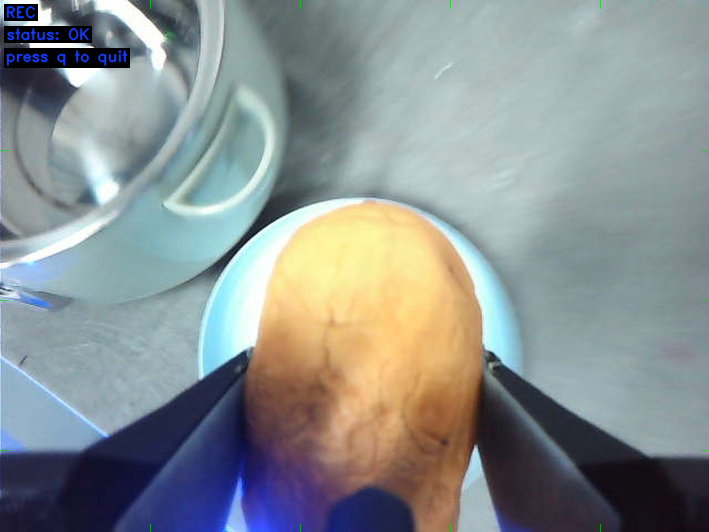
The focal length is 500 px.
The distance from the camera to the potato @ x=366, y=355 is 3.7 inches.
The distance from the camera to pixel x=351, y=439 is 3.5 inches.
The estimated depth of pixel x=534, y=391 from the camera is 4.2 inches.
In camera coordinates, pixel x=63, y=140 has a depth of 14.6 inches.
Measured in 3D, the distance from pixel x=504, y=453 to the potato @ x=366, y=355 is 1.4 inches.
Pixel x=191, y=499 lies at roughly 3.4 inches from the camera.
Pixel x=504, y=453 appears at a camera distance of 4.0 inches.
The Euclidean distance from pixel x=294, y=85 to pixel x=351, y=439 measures 13.1 inches.
